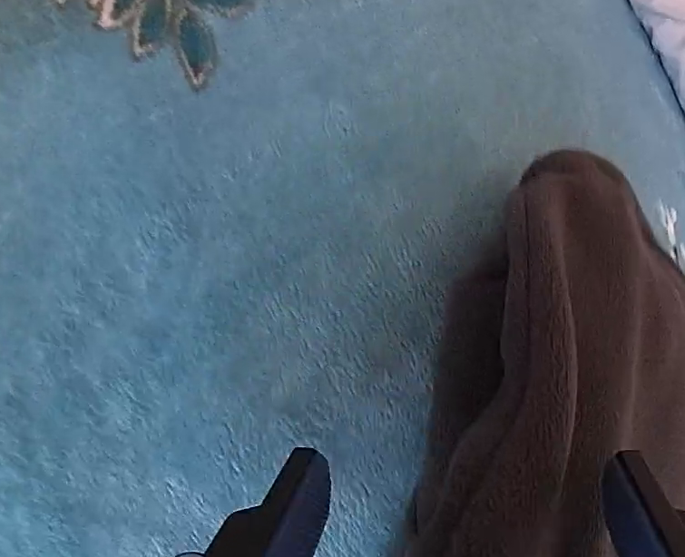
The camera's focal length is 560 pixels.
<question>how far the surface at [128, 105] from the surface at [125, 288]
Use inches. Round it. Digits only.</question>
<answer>2</answer>
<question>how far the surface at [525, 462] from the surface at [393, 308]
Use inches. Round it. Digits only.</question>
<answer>3</answer>
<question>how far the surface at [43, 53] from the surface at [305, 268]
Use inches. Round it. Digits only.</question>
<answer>4</answer>
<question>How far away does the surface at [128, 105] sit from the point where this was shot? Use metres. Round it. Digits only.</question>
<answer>0.14</answer>
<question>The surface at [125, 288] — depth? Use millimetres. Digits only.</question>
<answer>135</answer>
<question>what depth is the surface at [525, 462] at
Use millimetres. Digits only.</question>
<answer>127</answer>
